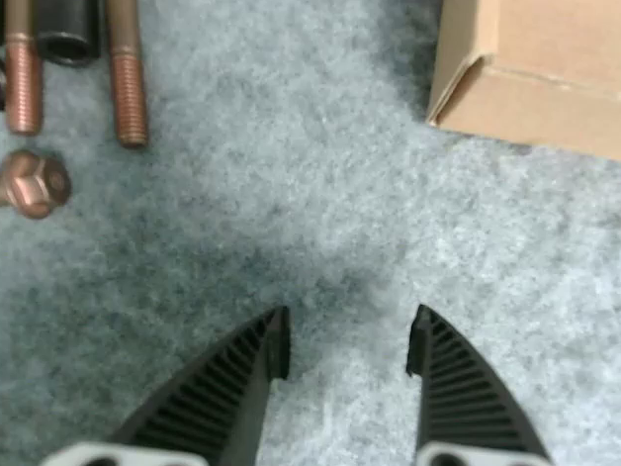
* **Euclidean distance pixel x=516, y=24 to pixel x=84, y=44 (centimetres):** 13.5
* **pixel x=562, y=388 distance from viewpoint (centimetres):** 13.1
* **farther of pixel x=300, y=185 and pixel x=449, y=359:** pixel x=300, y=185
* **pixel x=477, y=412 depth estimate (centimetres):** 8.6
